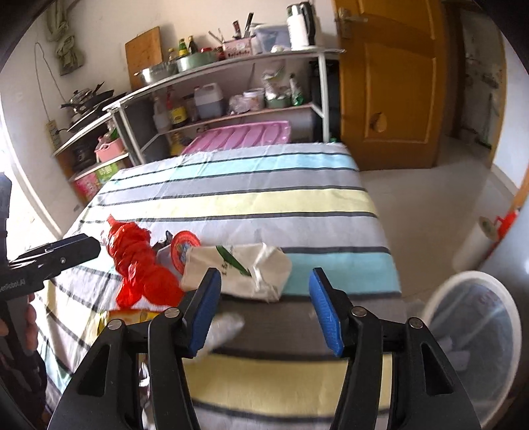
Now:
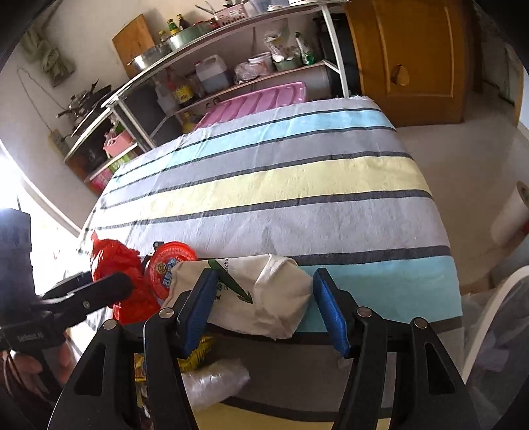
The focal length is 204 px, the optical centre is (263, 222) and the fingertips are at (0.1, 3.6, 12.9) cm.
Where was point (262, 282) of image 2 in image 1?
[260, 262]
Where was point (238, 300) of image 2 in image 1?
[240, 275]
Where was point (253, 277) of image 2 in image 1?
[252, 259]
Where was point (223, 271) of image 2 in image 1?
[228, 254]
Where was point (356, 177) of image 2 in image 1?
[323, 201]
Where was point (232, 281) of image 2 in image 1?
[235, 261]
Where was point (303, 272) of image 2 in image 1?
[286, 257]
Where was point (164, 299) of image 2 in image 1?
[181, 273]
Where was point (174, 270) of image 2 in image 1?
[188, 252]
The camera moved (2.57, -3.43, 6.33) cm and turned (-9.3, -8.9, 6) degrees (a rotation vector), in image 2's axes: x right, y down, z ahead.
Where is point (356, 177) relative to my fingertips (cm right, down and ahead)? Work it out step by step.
Same point in image 1: (323, 201)
Lens distortion: too large to triangulate
Estimated depth ≈ 16.1 cm
Right of the camera ≈ 8.1 cm
Down from the camera ≈ -3.9 cm
From the fingertips = (right, down, depth) - fingertips = (8.1, -3.9, 16.1) - (0.1, 3.6, 12.9) = (8.0, -7.5, 3.2) cm
Between the fingers? no
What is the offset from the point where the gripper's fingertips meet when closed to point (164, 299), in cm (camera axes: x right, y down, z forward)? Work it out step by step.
Same point in image 1: (181, 273)
Lens distortion: too large to triangulate
Estimated depth ≈ 12.5 cm
Right of the camera ≈ -6.9 cm
Down from the camera ≈ 5.4 cm
From the fingertips = (right, down, depth) - fingertips = (-6.9, 5.4, 12.5) - (0.1, 3.6, 12.9) = (-7.0, 1.8, -0.4) cm
Between the fingers? no
